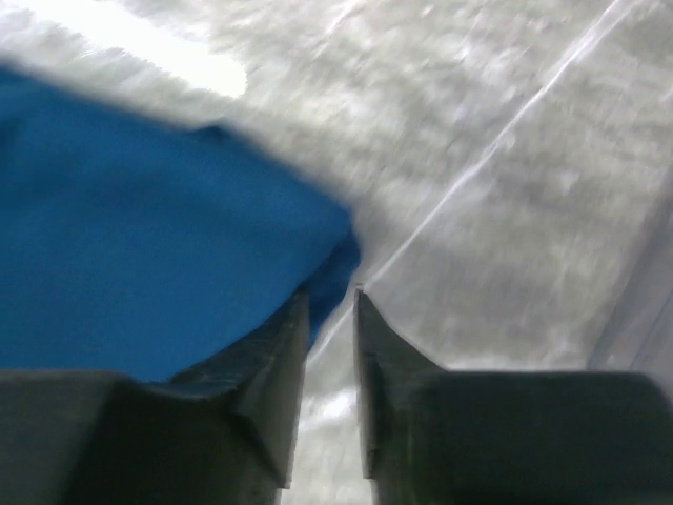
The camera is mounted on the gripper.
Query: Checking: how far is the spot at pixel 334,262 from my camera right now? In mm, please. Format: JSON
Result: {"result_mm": 170}
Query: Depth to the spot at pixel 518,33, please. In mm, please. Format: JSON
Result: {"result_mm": 154}
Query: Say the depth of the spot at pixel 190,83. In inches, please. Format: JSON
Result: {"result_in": 6.0}
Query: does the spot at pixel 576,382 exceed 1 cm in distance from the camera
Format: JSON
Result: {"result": true}
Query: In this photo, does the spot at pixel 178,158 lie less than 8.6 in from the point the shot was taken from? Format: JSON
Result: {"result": true}
